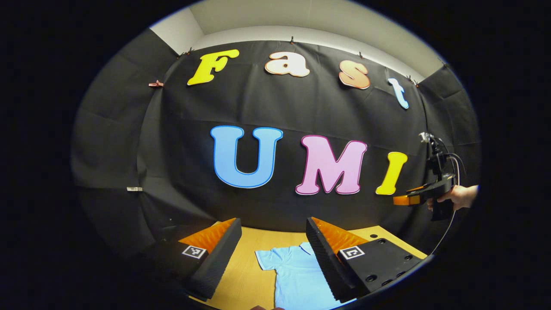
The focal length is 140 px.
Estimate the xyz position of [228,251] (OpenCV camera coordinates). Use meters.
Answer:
(-0.040, 0.091, 0.088)

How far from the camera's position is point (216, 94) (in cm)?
58.1

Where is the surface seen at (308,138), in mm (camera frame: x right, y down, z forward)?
(147, -96, 583)

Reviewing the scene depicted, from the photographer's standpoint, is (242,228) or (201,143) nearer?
(201,143)

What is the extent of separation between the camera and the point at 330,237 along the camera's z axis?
3.58 inches

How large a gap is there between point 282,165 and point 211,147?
1.110ft

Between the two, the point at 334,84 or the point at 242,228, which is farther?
the point at 242,228

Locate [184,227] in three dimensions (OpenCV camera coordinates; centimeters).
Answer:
(-55.2, 48.1, 61.0)

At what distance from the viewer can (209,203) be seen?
2.164ft

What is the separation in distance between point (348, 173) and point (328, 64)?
0.700 metres

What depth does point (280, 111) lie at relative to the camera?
0.582m

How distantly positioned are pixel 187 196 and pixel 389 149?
1175 mm

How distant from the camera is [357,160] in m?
0.587

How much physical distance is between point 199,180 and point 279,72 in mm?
743

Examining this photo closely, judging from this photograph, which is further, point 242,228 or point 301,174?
point 242,228

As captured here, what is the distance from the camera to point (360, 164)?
58.9cm

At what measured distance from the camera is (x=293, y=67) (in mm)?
583

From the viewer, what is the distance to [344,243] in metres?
0.077

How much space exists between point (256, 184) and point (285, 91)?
1.660 ft

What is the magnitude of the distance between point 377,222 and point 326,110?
2.988 ft

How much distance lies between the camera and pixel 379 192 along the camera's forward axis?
0.606m
